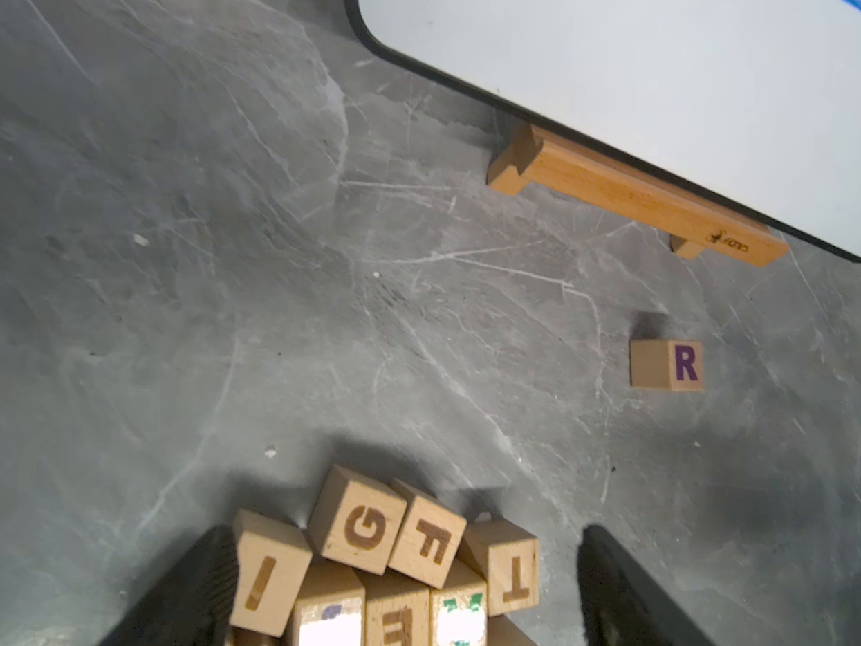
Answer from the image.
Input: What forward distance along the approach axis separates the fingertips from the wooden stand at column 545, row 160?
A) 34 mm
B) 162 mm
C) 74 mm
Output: B) 162 mm
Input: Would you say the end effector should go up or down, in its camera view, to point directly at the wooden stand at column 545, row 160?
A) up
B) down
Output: A) up
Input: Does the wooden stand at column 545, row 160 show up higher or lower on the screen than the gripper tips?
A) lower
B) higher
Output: B) higher
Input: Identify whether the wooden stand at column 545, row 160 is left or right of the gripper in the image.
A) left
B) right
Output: B) right
